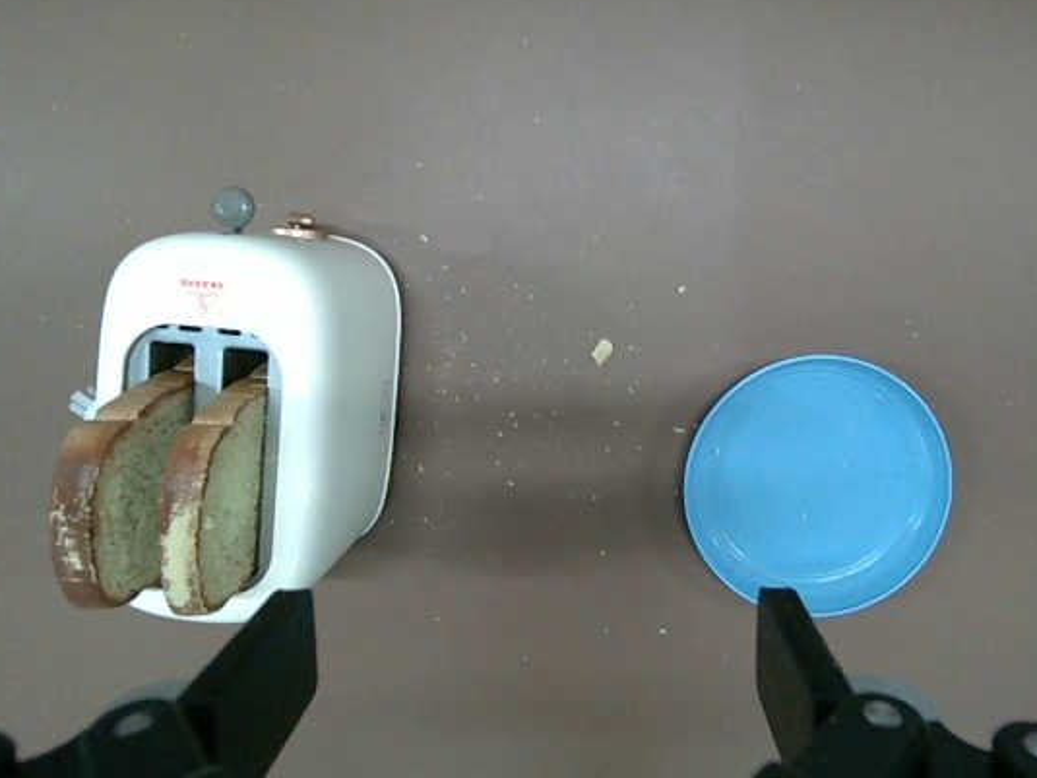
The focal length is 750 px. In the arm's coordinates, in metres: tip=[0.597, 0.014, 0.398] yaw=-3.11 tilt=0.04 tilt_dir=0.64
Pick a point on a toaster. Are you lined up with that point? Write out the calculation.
Toaster: at (297, 301)
Going straight down, the gripper lands at: (588, 344)
Error right in the image ~ -0.154 m
Error up in the image ~ 0.049 m
Image right, in the arm's axes = (cos(yaw), sin(yaw)) = (cos(-3.11), sin(-3.11)) = (-1.000, -0.032)
Image up, in the arm's axes = (-sin(yaw), cos(yaw)) = (0.032, -1.000)
Move = error right * image right + error up * image up = -0.154 * (-1.000, -0.032) + 0.049 * (0.032, -1.000) = (0.156, -0.044) m
New position = tip + move = (0.597, 0.014) + (0.156, -0.044) = (0.753, -0.030) m
Distance to move = sqrt(0.156**2 + (-0.044)**2) = 0.162 m
Lined up (within 0.02 m)? 0.162 >= 0.02, so no
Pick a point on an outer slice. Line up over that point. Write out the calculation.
Outer slice: at (111, 458)
Going straight down, the gripper lands at: (588, 344)
Error right in the image ~ -0.221 m
Error up in the image ~ -0.019 m
Image right, in the arm's axes = (cos(yaw), sin(yaw)) = (cos(-3.11), sin(-3.11)) = (-1.000, -0.032)
Image up, in the arm's axes = (-sin(yaw), cos(yaw)) = (0.032, -1.000)
Move = error right * image right + error up * image up = -0.221 * (-1.000, -0.032) + (-0.019) * (0.032, -1.000) = (0.220, 0.026) m
New position = tip + move = (0.597, 0.014) + (0.220, 0.026) = (0.817, 0.040) m
Distance to move = sqrt(0.220**2 + 0.026**2) = 0.222 m
Lined up already (within 0.02 m)? 0.222 >= 0.02, so no
